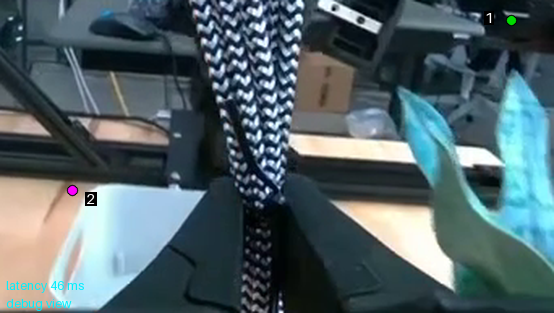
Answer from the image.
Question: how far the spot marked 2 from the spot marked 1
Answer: 208.4 centimeters

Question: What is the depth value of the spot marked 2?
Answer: 53.1 centimeters

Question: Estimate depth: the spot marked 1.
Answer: 217.8 centimeters

